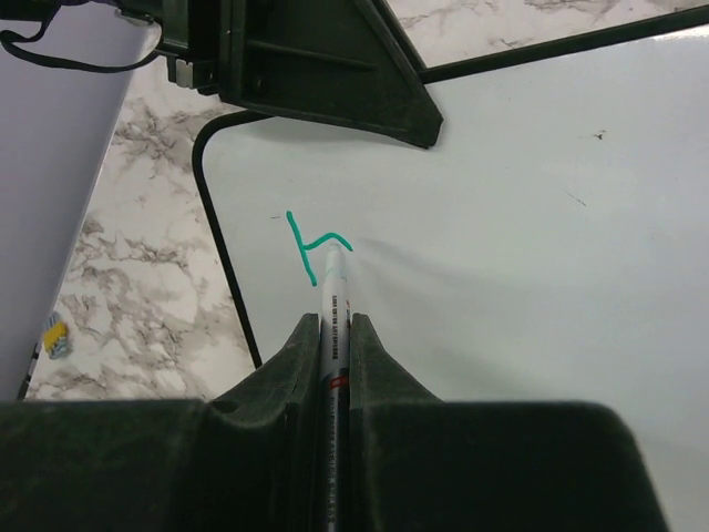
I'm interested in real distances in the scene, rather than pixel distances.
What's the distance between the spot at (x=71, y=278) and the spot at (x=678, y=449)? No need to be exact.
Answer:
The actual distance between the spot at (x=71, y=278) and the spot at (x=678, y=449) is close to 59 centimetres.
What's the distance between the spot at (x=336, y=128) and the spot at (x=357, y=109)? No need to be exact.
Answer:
The actual distance between the spot at (x=336, y=128) and the spot at (x=357, y=109) is close to 2 centimetres.
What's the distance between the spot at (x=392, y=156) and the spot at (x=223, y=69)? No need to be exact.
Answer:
The actual distance between the spot at (x=392, y=156) and the spot at (x=223, y=69) is close to 8 centimetres.
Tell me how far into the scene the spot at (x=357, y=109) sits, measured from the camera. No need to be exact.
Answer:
The camera is separated from the spot at (x=357, y=109) by 17 centimetres.
